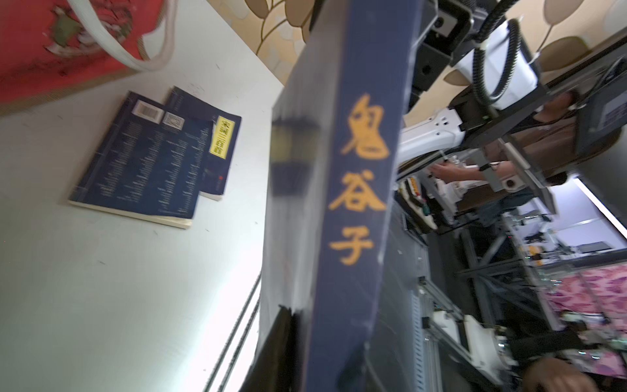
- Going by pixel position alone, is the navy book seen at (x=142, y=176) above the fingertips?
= yes
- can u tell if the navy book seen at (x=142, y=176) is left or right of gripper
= left
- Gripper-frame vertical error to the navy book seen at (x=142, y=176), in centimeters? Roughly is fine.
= 3 down
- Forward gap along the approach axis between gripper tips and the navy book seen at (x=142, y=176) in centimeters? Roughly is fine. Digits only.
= 22
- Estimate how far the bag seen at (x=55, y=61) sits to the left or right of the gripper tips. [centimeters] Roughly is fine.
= 30 to the left
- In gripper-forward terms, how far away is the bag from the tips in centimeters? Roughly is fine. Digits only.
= 23
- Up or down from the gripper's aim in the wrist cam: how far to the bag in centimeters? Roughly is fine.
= 10 up
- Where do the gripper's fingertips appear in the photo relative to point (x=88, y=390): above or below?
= above
